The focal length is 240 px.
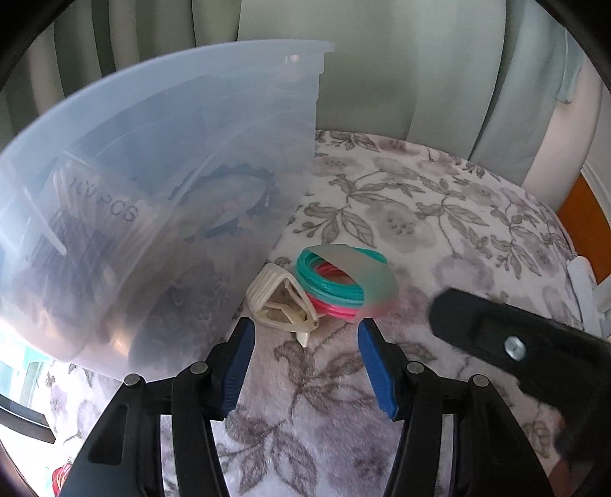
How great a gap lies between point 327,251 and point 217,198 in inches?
3.02

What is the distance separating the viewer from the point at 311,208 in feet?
0.757

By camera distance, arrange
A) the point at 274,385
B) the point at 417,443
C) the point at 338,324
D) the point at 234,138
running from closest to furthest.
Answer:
the point at 417,443
the point at 234,138
the point at 274,385
the point at 338,324

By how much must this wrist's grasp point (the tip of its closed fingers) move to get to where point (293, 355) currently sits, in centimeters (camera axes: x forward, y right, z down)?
(1.3, -0.6, 2.5)

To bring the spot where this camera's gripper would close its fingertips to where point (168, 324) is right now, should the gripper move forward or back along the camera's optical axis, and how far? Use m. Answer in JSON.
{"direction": "back", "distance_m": 0.036}

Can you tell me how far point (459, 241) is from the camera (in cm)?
19.5

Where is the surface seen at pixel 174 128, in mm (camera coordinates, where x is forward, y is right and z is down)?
(58, -41, -44)

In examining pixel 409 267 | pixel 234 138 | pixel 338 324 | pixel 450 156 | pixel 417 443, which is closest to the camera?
pixel 417 443

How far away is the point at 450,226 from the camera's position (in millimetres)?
208

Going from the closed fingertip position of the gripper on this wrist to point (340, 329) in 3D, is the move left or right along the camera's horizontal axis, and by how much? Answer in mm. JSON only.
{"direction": "right", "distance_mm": 26}

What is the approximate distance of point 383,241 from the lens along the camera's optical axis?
19.9 cm

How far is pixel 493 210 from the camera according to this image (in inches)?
8.80

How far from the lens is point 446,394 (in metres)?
0.060

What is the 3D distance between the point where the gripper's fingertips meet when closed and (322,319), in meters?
0.031

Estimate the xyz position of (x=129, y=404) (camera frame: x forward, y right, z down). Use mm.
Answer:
(51, -58, 47)

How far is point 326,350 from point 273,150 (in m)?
0.134

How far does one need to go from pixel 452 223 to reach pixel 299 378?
0.692 ft

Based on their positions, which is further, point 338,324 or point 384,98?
point 384,98

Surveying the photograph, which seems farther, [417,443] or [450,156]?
[450,156]

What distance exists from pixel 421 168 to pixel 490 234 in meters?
0.135

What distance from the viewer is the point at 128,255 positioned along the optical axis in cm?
6.1

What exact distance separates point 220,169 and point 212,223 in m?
0.026

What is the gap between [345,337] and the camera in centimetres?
14.9

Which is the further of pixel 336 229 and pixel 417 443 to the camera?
pixel 336 229

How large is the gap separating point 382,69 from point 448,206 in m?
0.202

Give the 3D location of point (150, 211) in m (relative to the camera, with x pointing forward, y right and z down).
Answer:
(0.065, -0.051, -0.017)

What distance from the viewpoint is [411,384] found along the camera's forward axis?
0.067 meters
